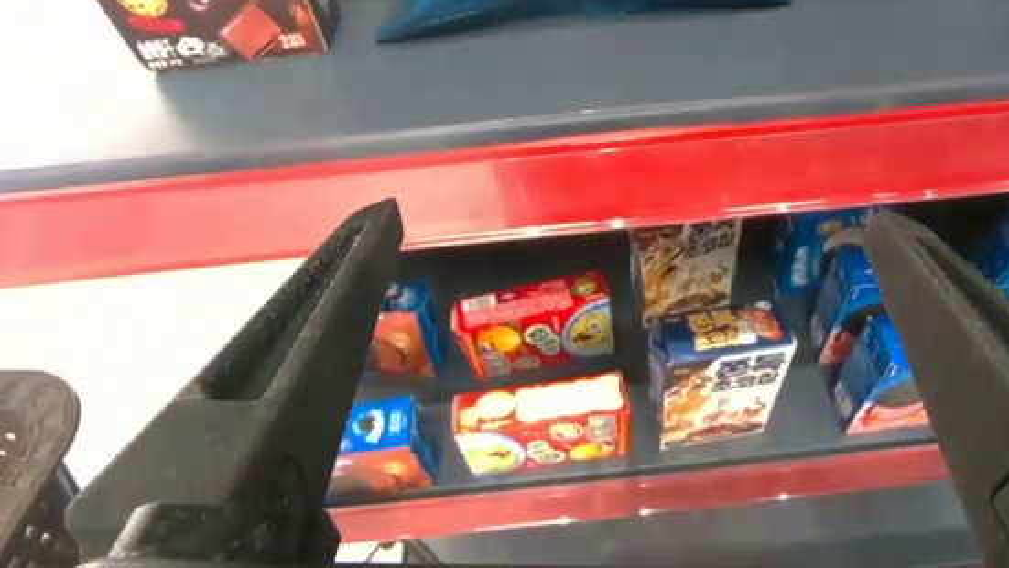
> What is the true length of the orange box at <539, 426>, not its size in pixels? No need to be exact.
154 millimetres.
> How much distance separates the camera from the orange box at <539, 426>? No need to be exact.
529 millimetres.
